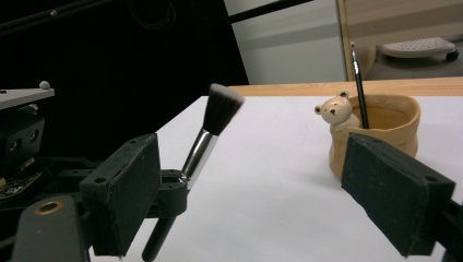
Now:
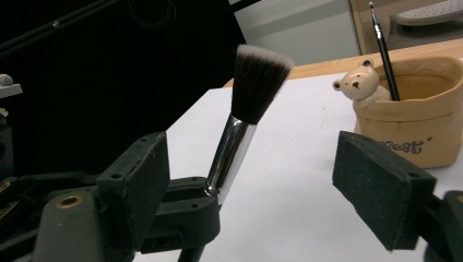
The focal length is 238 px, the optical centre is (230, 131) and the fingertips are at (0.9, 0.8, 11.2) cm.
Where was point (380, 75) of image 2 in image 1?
[354, 105]
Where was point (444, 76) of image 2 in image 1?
[404, 112]
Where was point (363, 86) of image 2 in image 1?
[338, 113]
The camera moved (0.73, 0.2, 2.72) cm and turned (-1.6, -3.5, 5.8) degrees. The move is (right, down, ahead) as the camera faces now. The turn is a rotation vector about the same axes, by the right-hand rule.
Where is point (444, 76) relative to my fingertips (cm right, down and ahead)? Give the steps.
In image 1: (404, 112)
Lens distortion: small
Corrected for the turn = (404, 112) rotated by (1.6, 3.5, -5.8) degrees = (425, 85)
Parallax in x = 425 − 444 = -19 px
Pixels from centre = 425 − 230 = 195 px
Depth = (focal length × move right − pixels from centre × move ahead) ÷ parallax = (238 × 0.73 − 195 × 2.72) ÷ (-19) = (173.74 − 530.4) ÷ (-19) = -356.66 ÷ (-19) = 18.8 cm
Right of the camera ≈ 17.1 cm
Down from the camera ≈ -4.4 cm
Offset = (right, down, depth) − fingertips = (17.1, -4.4, 18.8) − (0.9, 0.8, 11.2) = (16.2, -5.2, 7.6) cm
Would the fingertips close on that exact spot? no
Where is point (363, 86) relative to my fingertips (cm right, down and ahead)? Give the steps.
In image 1: (338, 113)
Lens distortion: small
Corrected for the turn = (338, 113) rotated by (1.6, 3.5, -5.8) degrees = (354, 94)
Parallax in x = 354 − 363 = -9 px, too small to triangulate
Estimated depth ≈ 18.2 cm
Right of the camera = (x − centre x) × depth ÷ focal length = (363 − 230) × 18.2 ÷ 238 = 10.2 cm
Down from the camera = (y − centre y) × depth ÷ focal length = (86 − 131) × 18.2 ÷ 238 = -3.4 cm
Offset = (right, down, depth) − fingertips = (10.2, -3.4, 18.2) − (0.9, 0.8, 11.2) = (9.3, -4.2, 7.0) cm
Would the fingertips close on that exact spot? no
